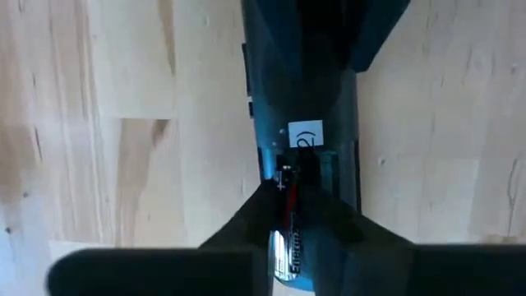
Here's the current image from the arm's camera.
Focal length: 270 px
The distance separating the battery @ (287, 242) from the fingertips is 2.1 cm.
